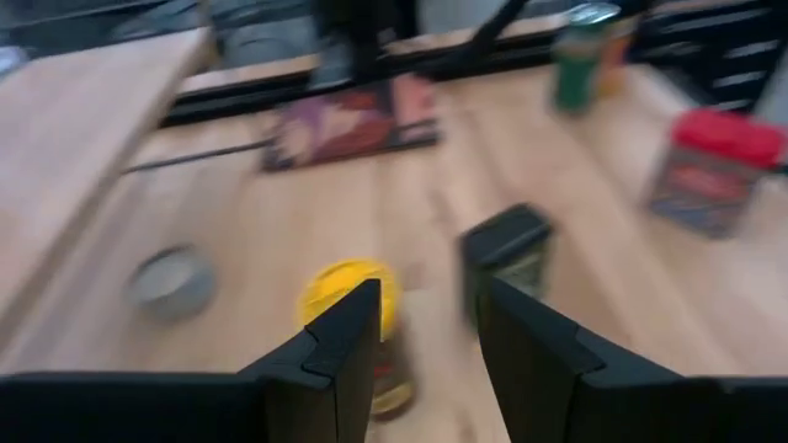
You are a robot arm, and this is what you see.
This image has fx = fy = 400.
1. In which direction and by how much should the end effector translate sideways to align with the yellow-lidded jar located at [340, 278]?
Left 3.9 centimetres
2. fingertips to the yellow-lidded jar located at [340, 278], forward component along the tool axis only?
8.2 centimetres
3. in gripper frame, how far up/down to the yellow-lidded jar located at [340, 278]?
Down 3.8 centimetres
